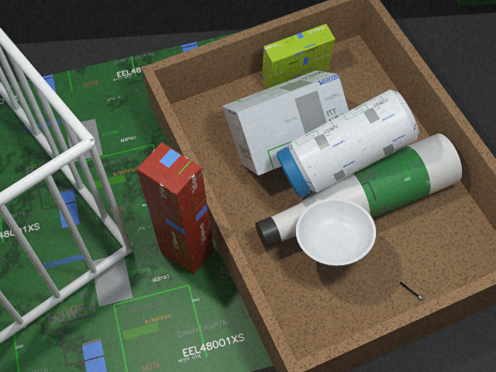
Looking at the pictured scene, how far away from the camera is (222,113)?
93.4cm

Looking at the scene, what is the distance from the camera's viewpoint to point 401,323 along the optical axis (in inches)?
28.27

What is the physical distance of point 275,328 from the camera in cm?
71.9

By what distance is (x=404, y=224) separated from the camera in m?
0.85

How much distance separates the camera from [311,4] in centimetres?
224.3

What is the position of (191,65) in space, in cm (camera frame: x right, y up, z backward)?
(-6.8, 14.3, -89.9)

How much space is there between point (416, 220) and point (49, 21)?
1.67 metres

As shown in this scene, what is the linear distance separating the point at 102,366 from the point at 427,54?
21.91 inches

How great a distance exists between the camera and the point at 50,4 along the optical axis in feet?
7.45

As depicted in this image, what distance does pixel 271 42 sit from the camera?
928mm

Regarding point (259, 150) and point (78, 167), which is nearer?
point (259, 150)

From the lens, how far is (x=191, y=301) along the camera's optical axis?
814 mm

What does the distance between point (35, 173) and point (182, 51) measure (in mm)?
399

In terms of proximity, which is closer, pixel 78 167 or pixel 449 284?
pixel 449 284

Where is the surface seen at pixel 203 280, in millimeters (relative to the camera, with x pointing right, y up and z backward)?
(-49, -103, -826)

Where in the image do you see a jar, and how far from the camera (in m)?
[349,143], 0.773 m

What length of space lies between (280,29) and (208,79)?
0.11m
